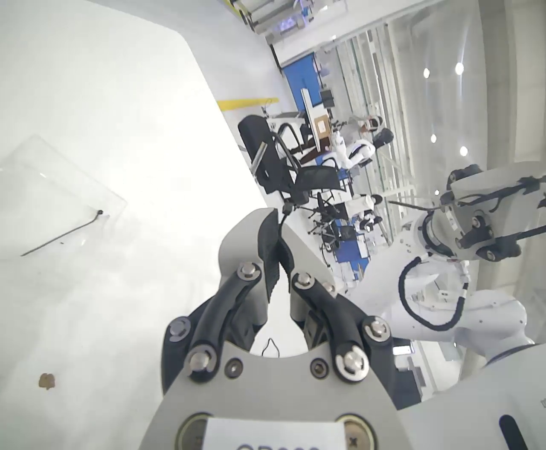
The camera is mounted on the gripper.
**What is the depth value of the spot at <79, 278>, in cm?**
18.7

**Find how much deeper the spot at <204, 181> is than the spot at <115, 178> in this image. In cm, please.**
16.6

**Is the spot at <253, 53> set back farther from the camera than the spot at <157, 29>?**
yes

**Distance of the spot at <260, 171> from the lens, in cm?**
121.1

